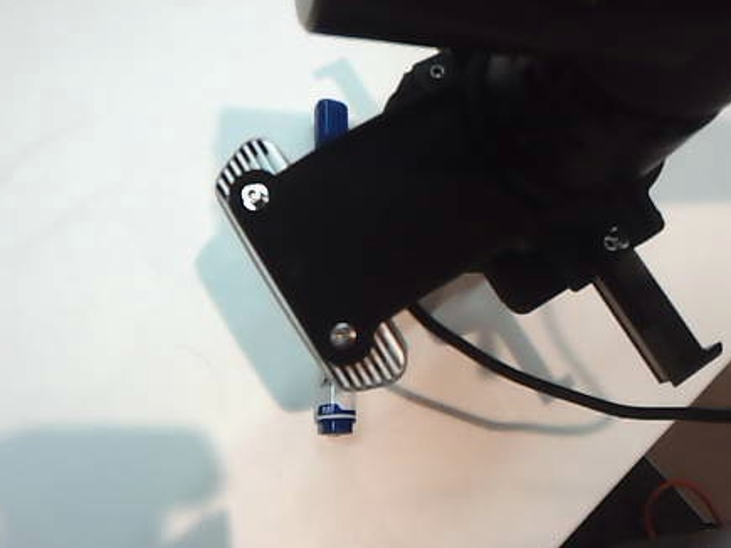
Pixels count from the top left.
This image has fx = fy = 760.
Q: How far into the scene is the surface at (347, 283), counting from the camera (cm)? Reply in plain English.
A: Looks like 20.3 cm.
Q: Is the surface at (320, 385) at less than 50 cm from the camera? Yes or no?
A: yes
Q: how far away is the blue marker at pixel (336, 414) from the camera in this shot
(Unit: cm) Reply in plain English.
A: 29.9 cm, roughly.
